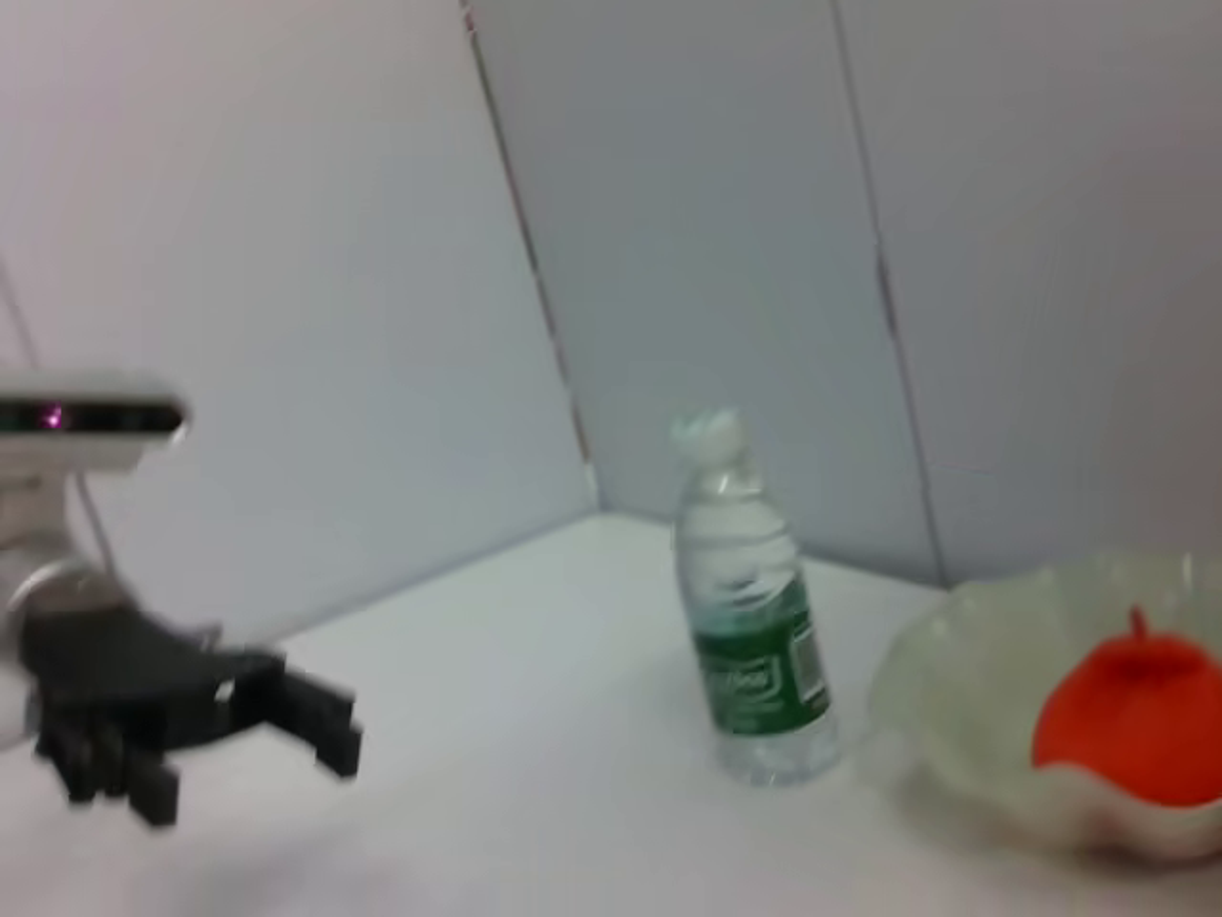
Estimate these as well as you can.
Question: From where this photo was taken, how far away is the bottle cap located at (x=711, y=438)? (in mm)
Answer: 506 mm

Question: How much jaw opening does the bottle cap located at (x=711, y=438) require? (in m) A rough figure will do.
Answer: 0.03 m

